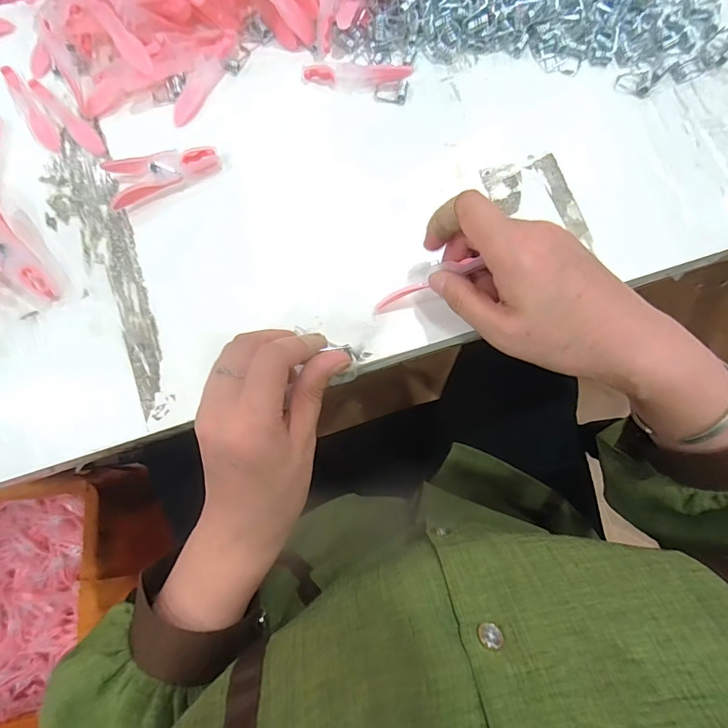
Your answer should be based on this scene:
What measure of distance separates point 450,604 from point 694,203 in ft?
1.01

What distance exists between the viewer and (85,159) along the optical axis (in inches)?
11.84

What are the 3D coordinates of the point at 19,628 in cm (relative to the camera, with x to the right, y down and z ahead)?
(-66.6, 51.2, 80.9)

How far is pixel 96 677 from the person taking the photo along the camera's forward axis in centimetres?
22.3

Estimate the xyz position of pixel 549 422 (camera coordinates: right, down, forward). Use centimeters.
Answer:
(21.7, 6.9, 48.9)

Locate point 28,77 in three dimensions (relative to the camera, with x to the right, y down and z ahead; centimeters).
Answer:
(-24.8, -21.2, 31.0)

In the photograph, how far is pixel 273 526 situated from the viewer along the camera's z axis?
231 millimetres

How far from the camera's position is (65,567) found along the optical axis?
794 millimetres

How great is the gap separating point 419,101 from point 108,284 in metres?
0.26

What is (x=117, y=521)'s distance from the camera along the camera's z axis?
62.8 centimetres

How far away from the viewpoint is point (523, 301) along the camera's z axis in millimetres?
206

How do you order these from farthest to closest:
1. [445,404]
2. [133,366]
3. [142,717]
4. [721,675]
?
1. [445,404]
2. [133,366]
3. [142,717]
4. [721,675]

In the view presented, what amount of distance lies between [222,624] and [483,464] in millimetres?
316

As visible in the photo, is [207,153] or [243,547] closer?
[243,547]

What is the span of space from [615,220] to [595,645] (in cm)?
25.9

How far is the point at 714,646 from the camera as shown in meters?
0.17

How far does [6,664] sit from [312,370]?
1.02 metres

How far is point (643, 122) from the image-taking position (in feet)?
0.98

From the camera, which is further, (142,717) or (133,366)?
(133,366)

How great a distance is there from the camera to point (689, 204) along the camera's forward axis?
29.0cm

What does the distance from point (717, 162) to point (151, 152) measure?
40.2 cm

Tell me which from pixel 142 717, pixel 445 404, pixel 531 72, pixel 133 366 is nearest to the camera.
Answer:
pixel 142 717

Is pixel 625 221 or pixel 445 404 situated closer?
pixel 625 221
